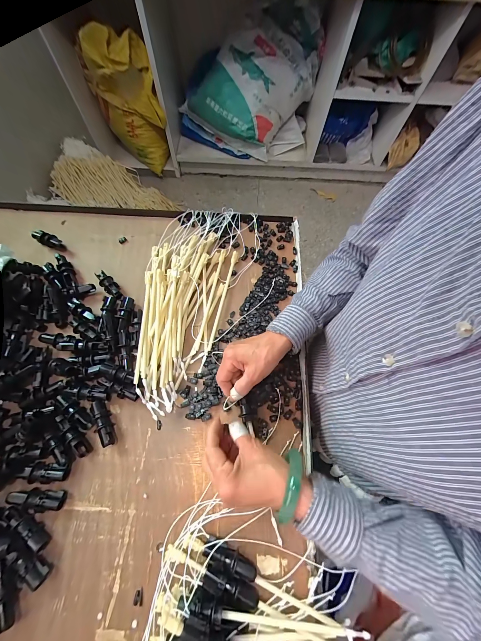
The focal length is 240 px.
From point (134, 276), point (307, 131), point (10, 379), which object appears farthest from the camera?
point (307, 131)

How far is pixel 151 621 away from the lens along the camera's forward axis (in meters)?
0.262

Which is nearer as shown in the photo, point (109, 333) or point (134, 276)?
point (109, 333)

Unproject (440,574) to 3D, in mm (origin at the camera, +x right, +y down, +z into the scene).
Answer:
(172, 218, 202)

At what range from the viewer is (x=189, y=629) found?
234mm

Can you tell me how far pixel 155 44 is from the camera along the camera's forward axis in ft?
3.390

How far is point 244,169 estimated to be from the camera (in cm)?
140.1

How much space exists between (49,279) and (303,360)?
1.542ft

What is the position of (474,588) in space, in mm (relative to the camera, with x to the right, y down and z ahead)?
(180, 206, 181)

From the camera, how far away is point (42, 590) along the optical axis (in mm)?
283

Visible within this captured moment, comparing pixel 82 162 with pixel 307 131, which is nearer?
pixel 82 162

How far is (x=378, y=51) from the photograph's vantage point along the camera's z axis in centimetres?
96.7

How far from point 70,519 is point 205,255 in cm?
43.1

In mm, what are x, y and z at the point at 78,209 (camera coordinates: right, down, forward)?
(-332, -227, 482)

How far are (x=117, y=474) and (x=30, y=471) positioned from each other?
11.3 centimetres

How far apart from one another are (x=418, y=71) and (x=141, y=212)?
1.376m

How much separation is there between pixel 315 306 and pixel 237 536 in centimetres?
31.0

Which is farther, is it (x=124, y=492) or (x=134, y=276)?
(x=134, y=276)

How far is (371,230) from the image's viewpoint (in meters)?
0.275

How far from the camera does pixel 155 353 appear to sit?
378mm

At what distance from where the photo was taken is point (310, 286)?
1.125 ft

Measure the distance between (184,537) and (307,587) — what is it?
15.8cm

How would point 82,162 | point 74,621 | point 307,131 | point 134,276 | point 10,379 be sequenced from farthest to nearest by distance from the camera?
point 307,131 → point 82,162 → point 134,276 → point 10,379 → point 74,621
